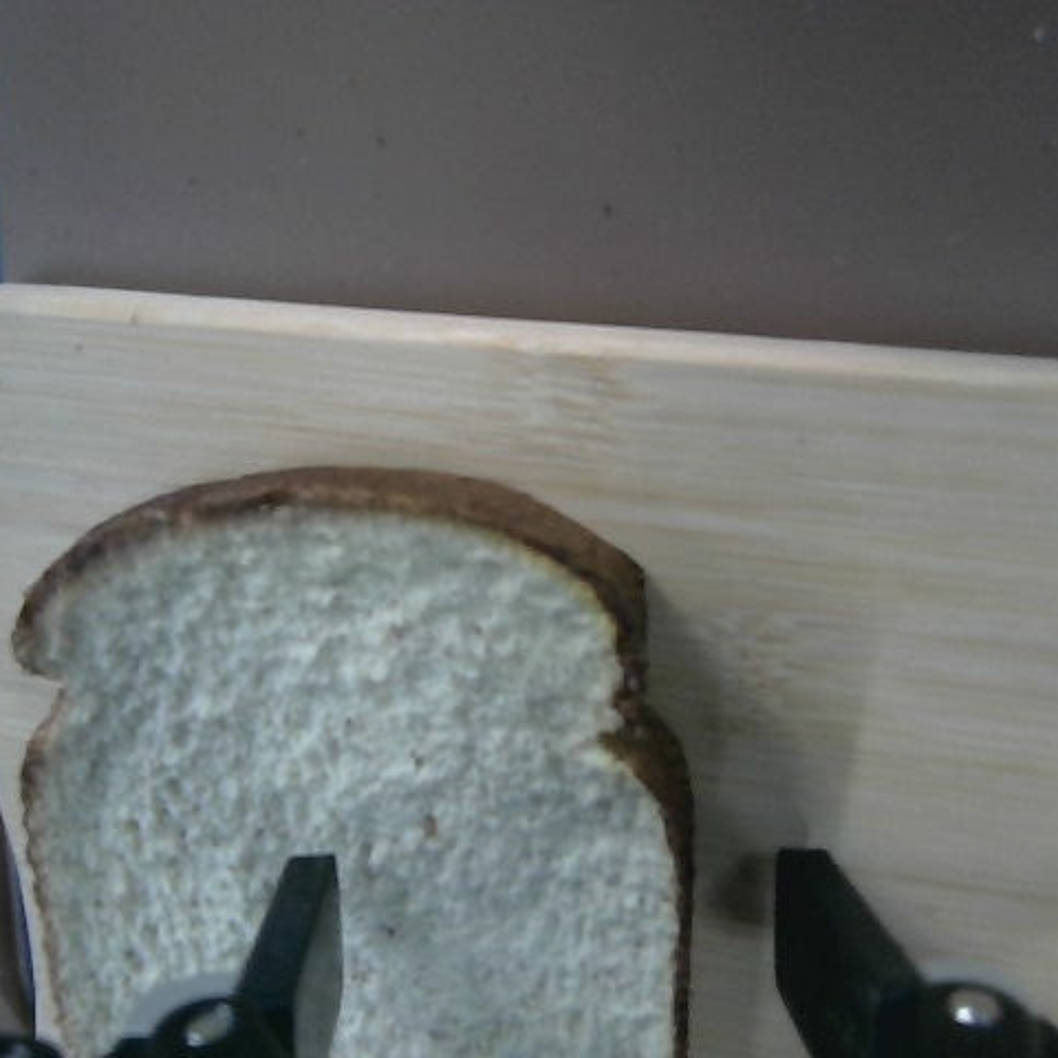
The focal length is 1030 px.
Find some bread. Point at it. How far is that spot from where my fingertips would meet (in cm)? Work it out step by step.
Where the fingertips would meet: pixel (553, 898), depth ≈ 16.0 cm
Bread: pixel (369, 666), depth ≈ 13.9 cm
Ahead = object depth − fingertip depth = 13.9 − 16.0 = -2.1 cm
Right of the fingertips ≈ -2.7 cm
Down from the fingertips ≈ -3.9 cm
Distance = √(ahead² + right² + down²) = √((-2.1)² + (-2.7)² + (-3.9)²) = 5.2 cm
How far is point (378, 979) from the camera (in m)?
0.155
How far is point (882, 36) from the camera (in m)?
0.129
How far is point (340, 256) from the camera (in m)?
0.151
